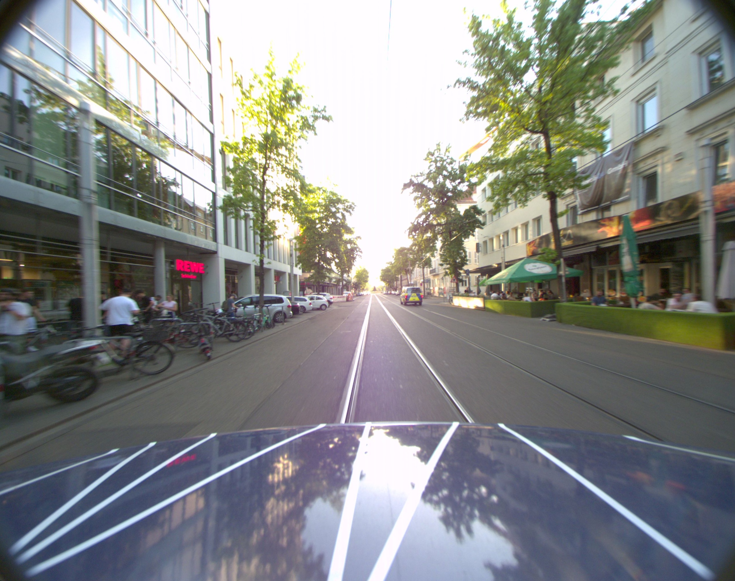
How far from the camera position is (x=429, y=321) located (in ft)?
44.3

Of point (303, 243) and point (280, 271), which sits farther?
point (303, 243)

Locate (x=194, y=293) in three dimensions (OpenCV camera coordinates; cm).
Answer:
(-1306, -2, 1929)

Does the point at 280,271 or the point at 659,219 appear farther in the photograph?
the point at 280,271

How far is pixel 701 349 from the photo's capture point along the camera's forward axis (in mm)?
6416

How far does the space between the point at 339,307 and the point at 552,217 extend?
20829mm

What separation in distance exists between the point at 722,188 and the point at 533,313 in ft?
23.9

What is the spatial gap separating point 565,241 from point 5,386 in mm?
20443

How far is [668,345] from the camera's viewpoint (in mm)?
7143

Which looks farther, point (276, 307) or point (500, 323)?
point (276, 307)

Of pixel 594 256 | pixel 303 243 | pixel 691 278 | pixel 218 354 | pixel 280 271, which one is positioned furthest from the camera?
pixel 303 243

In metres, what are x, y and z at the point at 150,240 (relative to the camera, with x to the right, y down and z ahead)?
(-9.20, -2.24, 10.85)

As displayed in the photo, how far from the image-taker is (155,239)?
1107cm

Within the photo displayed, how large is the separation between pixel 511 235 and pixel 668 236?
15867 millimetres

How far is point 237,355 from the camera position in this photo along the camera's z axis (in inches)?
310

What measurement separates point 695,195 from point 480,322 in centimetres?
846

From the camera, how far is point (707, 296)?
7.92 metres

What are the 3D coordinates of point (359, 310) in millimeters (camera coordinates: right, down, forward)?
(-843, 1507, 22416)

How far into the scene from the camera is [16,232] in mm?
8646

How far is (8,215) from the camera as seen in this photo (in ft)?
23.7

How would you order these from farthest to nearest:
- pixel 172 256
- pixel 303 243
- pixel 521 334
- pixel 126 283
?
1. pixel 303 243
2. pixel 172 256
3. pixel 126 283
4. pixel 521 334

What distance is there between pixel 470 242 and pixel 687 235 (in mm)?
36055

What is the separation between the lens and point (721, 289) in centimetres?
659
